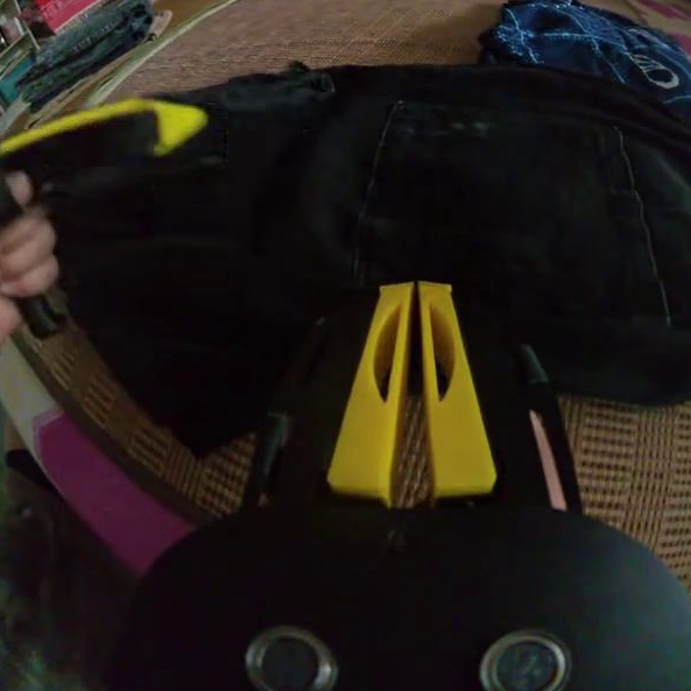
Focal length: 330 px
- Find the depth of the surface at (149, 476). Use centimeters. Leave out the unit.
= 23.1
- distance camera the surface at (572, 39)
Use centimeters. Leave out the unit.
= 21.8
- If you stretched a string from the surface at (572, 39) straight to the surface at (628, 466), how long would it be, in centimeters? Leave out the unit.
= 46.6
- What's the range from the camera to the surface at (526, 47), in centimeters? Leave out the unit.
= 22.8
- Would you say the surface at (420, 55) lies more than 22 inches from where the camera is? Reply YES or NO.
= NO
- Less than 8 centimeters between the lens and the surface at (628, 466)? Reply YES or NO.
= NO
